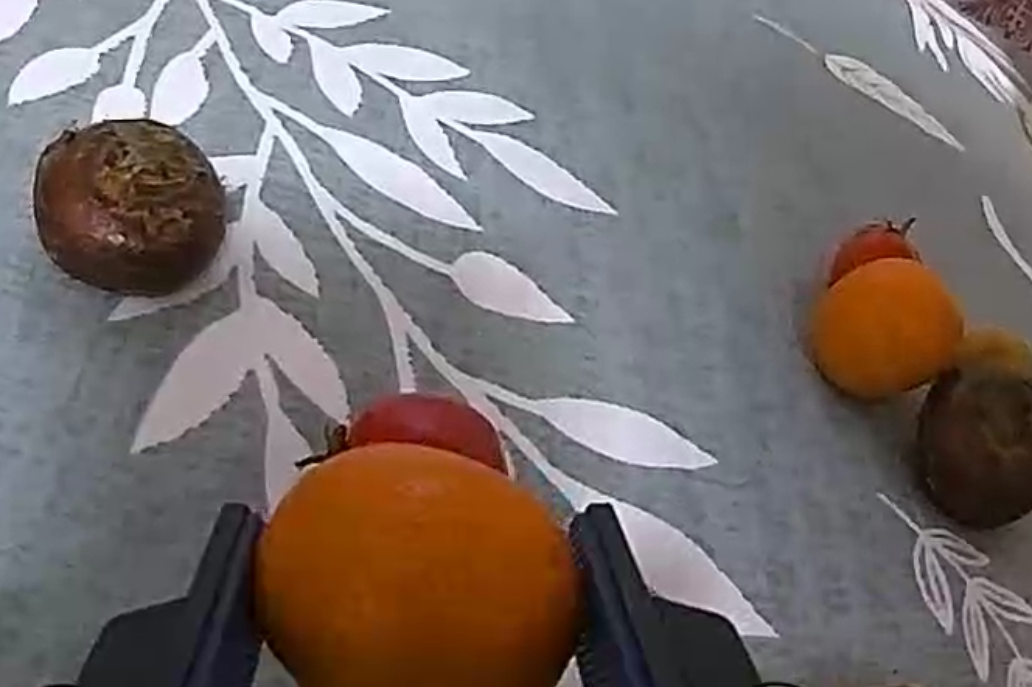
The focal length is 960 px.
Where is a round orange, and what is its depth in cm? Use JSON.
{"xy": [415, 583], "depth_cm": 9.5}
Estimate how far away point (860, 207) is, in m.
0.30
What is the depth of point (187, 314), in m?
0.19
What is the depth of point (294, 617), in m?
0.10
